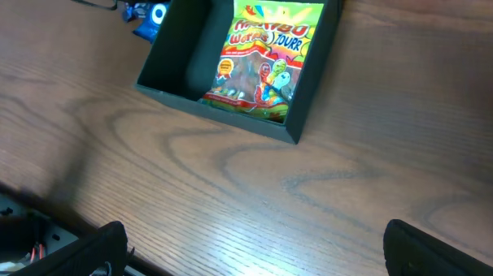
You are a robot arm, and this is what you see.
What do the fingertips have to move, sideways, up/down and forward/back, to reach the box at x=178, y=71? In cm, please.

10.7 to the left, then 0.9 up, then 31.8 forward

